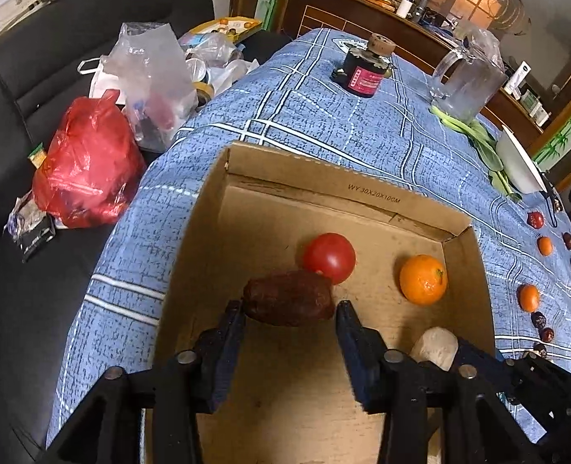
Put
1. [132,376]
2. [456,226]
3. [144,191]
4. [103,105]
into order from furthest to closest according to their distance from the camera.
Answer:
[103,105]
[456,226]
[144,191]
[132,376]

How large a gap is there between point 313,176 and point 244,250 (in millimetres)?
63

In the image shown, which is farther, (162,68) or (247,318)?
(162,68)

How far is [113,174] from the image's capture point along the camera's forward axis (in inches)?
16.00

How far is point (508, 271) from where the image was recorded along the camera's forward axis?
21.8 cm

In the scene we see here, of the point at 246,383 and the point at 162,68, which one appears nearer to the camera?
the point at 246,383

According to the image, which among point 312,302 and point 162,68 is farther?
point 162,68

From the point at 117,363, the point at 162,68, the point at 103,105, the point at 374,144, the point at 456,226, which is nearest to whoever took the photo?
the point at 117,363

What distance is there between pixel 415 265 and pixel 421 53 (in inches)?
36.63

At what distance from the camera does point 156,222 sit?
0.147 m

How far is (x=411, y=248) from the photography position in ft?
0.621

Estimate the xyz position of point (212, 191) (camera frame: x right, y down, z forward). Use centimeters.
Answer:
(-4.1, -2.3, 13.9)

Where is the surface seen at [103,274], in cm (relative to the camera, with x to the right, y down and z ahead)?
(-11.2, 2.5, 12.8)

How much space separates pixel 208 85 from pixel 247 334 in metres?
0.751

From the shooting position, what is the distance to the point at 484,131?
35.1 centimetres

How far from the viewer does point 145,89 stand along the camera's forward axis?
41.7 cm

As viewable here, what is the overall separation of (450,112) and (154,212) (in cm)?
45.8

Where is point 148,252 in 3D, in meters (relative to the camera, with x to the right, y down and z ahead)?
(-0.082, 0.011, 0.138)

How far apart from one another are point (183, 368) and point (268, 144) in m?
0.175

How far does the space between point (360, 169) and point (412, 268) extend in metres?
0.106

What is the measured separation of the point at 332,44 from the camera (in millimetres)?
373

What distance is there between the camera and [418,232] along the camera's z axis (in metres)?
0.195

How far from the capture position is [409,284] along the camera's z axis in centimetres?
15.4
